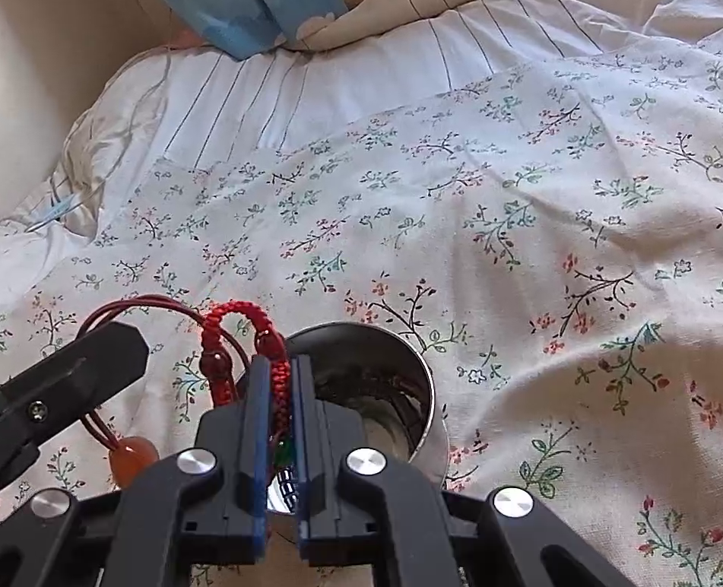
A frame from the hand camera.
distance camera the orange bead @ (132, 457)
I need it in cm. It's roughly 14.1 cm from the lens.
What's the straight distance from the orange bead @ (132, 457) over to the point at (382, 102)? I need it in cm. About 51.8 cm.
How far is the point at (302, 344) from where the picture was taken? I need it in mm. I'd estimate 229 mm.
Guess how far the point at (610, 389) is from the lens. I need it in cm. Maybe 17.5 cm.
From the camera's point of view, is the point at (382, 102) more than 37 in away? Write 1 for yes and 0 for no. 0
